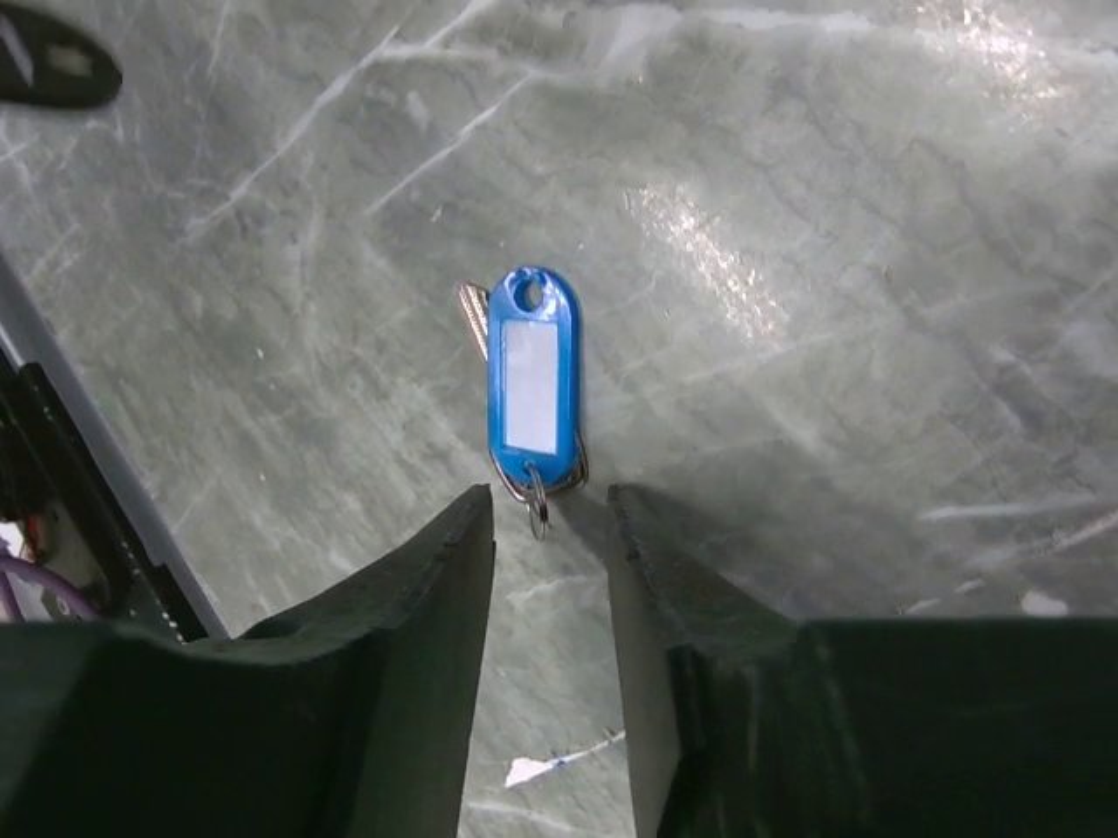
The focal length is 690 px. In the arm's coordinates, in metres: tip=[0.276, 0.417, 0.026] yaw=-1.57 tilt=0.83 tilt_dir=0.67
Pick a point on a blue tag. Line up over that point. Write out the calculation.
Blue tag: pixel (533, 304)
Where the gripper would land: (570, 489)
Gap right in the image ≈ -0.010 m
Gap up in the image ≈ 0.041 m
Image right, in the arm's axes = (cos(yaw), sin(yaw)) = (cos(-1.57), sin(-1.57)) = (0.001, -1.000)
Image up, in the arm's axes = (-sin(yaw), cos(yaw)) = (1.000, 0.001)
Move = gap right × image right + gap up × image up = -0.010 × (0.001, -1.000) + 0.041 × (1.000, 0.001) = (0.041, 0.010) m
New position = tip + move = (0.276, 0.417) + (0.041, 0.010) = (0.317, 0.427) m
Distance to move = √(0.041² + 0.010²) = 0.042 m
Lined up before moving (within 0.02 m)? 0.042 ≥ 0.02, so no
